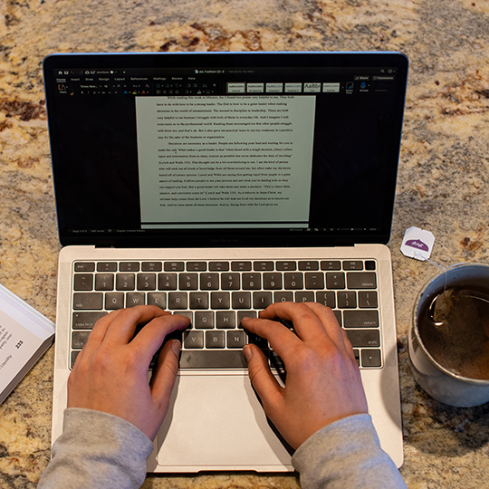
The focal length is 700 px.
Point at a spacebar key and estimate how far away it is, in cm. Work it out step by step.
Pixel: (212, 359)
Edges: (180, 359), (245, 359)
Apparent size = 245 − 180 = 65 px
Actual size ≈ 5.7 cm
Depth = focal length × actual size / apparent size = 700 × 5.7 / 65 = 61.4 cm
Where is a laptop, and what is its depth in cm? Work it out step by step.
Pixel: (228, 223)
Edges: (203, 52), (261, 469)
Apparent size = √((261 − 203)² + (469 − 52)²) = 421 px
Actual size ≈ 36.8 cm
Depth = focal length × actual size / apparent size = 700 × 36.8 / 421 = 61.2 cm
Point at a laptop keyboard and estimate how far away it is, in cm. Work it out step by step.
Pixel: (229, 301)
Edges: (74, 298), (376, 306)
Apparent size = √((376 − 74)² + (306 − 298)²) = 302 px
Actual size ≈ 27.0 cm
Depth = focal length × actual size / apparent size = 700 × 27.0 / 302 = 62.6 cm
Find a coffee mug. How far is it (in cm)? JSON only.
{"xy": [472, 383], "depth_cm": 52.8}
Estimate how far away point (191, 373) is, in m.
0.609
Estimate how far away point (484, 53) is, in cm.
71.5
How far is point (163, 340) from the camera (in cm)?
59.5
